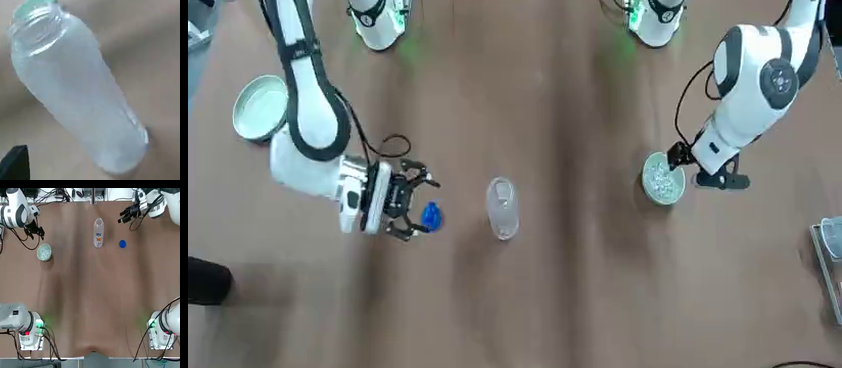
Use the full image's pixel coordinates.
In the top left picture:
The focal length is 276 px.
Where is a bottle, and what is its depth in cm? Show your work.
Location: (77, 84)
Edge pixels: (50, 112), (105, 63)
Size in pixels = √((105 − 50)² + (112 − 63)²) = 74 px
Real size ≈ 7.9 cm
Distance = focal length × real size ÷ size in pixels = 276 × 7.9 ÷ 74 = 29.5 cm
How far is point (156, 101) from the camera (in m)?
0.45
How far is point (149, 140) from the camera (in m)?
0.40
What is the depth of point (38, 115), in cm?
52.0
